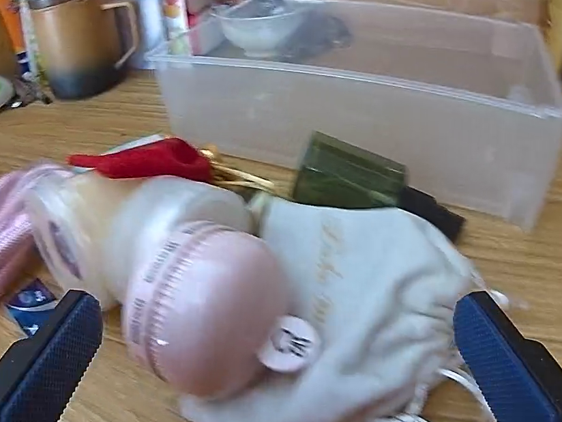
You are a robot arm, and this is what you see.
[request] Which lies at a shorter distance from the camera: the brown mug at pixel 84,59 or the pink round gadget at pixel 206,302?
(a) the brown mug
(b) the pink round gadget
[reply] b
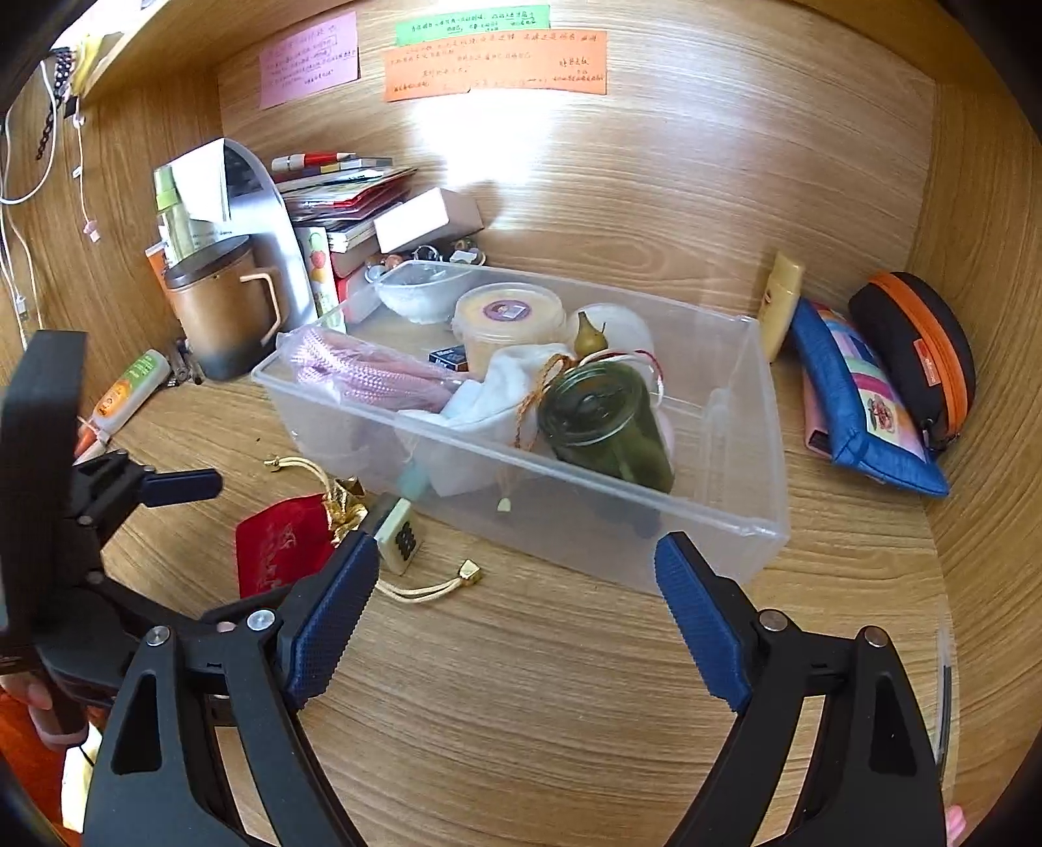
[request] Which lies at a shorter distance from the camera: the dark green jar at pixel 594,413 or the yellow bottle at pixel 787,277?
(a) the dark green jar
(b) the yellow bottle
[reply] a
